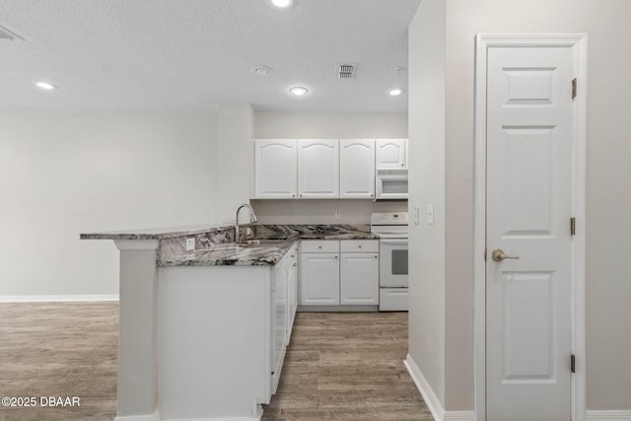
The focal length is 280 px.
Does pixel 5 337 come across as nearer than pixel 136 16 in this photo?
No

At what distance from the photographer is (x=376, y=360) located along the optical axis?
2.30 meters

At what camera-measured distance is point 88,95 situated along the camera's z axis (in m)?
3.42

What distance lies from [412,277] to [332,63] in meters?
2.07

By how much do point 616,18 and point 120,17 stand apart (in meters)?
3.17

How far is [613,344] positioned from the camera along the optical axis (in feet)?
5.32

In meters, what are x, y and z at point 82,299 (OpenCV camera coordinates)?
(-3.26, 1.24, 3.96)

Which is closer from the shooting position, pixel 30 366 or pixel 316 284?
pixel 30 366

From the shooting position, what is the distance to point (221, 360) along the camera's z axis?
1617 millimetres

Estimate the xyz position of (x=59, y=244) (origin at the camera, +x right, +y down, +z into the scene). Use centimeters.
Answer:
(-362, 47, 402)

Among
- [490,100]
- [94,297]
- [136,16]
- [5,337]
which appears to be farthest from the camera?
[94,297]

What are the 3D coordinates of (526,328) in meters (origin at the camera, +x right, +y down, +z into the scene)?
(1.19, 0.67, 1.60)

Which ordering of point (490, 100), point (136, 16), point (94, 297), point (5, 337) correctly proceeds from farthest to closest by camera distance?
point (94, 297) → point (5, 337) → point (136, 16) → point (490, 100)

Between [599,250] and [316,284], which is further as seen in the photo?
[316,284]

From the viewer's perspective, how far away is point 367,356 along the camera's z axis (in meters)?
2.37

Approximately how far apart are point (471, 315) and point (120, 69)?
11.9 feet

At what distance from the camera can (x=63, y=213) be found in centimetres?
402

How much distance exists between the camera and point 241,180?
145 inches

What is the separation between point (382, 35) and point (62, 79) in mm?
3301

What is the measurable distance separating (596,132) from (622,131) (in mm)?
150

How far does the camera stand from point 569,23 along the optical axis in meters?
1.60

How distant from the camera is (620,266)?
1.62m

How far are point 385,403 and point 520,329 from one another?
91 cm
